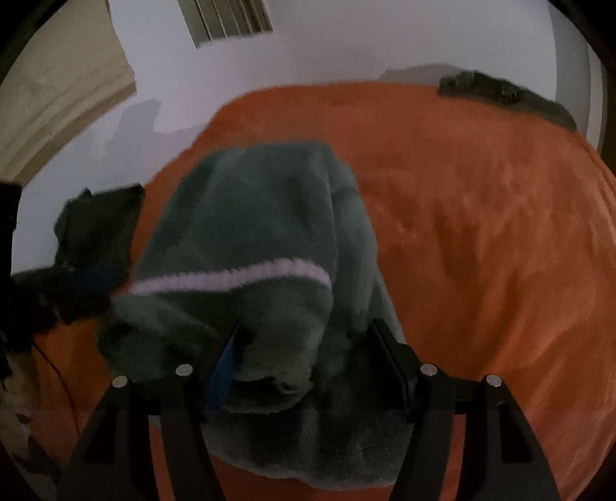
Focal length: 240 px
What's the depth of the spot at (170, 406) in this frame in mm?
Answer: 57
How far is the spot at (174, 415) from where the picture was taken in mm?
Answer: 53
Estimate the distance that separates the spot at (170, 406) and the spot at (174, 415). Use mm.
Answer: 5
